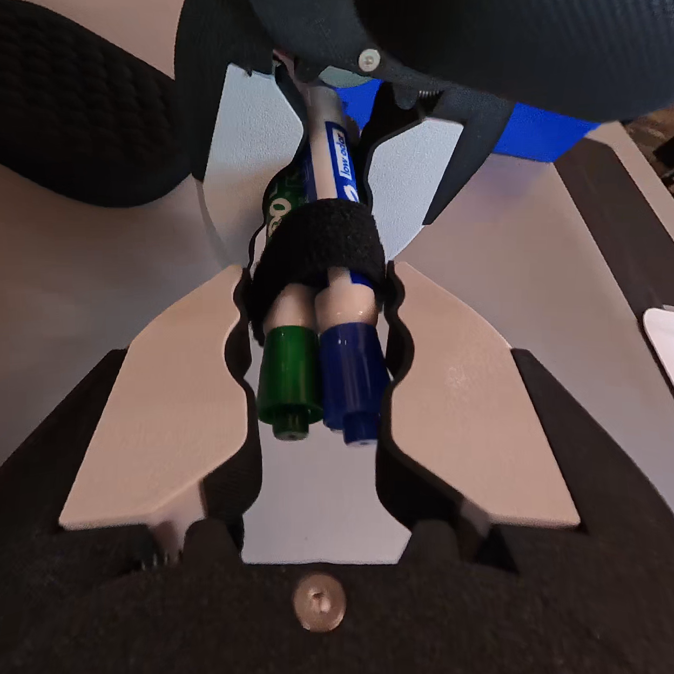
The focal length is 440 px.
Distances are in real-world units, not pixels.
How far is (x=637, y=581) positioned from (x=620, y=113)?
0.058 m

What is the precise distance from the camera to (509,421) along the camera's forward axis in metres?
0.080

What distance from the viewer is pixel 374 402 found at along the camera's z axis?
0.332 feet

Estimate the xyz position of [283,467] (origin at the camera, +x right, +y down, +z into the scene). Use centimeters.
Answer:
(-2.7, 6.3, 22.0)

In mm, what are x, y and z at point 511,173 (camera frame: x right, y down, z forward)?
(178, -171, 439)

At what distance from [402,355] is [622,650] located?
0.187 ft

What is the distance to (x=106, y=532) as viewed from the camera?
0.204 ft

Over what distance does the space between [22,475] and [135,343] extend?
0.033m

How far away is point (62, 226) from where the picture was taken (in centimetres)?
23.1

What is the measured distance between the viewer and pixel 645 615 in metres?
0.057

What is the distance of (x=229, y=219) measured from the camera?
0.492 ft

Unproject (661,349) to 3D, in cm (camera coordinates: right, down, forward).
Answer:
(27.2, 0.7, 38.0)

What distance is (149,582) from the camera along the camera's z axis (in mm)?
53

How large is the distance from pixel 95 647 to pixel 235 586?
15mm

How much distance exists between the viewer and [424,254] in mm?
332

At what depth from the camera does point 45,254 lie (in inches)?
8.69
